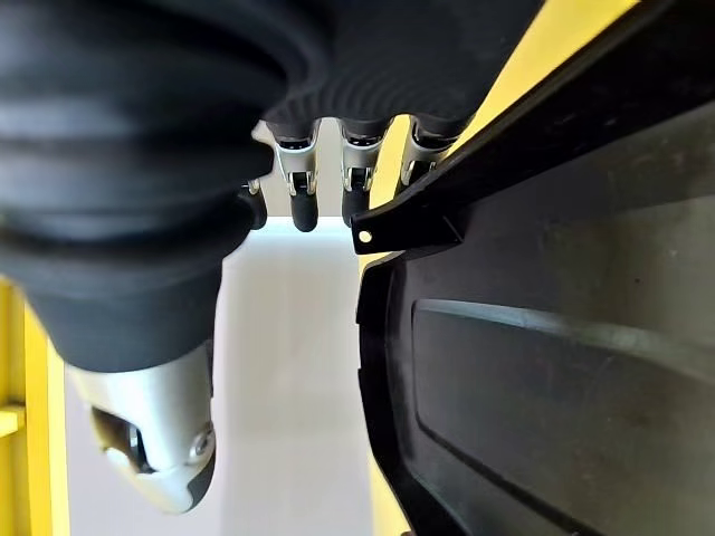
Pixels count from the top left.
**Question:** Is point [436, 255] nearer to the point the photo was taken from than point [222, 364]? Yes or no?
**Answer:** yes

**Question:** How far is point [555, 55] from me, looking through this camera? (Unit: metres)
**Answer:** 0.155 m

**Question:** Answer this for the image: point [685, 431] closer to the camera than point [73, 67]? Yes or no?
**Answer:** no

**Question:** What's the spatial distance between point [436, 255] and point [135, 293]? (Unit: metres)
**Answer:** 0.122 m

